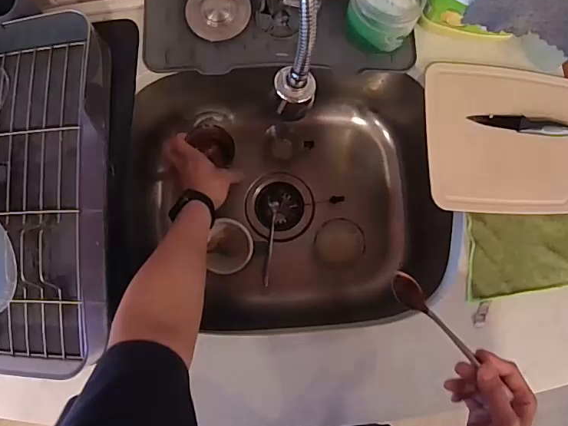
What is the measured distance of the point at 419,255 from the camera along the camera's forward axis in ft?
2.521

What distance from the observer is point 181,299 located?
0.464m

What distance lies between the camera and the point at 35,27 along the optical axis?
553 millimetres

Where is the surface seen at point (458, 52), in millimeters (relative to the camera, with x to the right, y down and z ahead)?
(253, -226, 616)

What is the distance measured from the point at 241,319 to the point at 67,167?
470mm

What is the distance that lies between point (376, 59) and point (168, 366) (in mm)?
463

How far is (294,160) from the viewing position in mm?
825

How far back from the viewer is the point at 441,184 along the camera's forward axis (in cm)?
58.4

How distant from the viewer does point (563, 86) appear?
1.990 feet

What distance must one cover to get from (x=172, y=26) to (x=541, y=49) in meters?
0.563

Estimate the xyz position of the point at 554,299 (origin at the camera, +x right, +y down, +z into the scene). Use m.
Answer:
(0.386, 0.125, 0.586)

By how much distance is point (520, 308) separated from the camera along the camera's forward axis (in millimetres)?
579

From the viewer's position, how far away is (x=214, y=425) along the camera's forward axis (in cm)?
54.5

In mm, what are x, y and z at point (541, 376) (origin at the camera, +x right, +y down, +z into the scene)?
(372, 235, 576)

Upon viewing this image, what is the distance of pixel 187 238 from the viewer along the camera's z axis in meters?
0.536
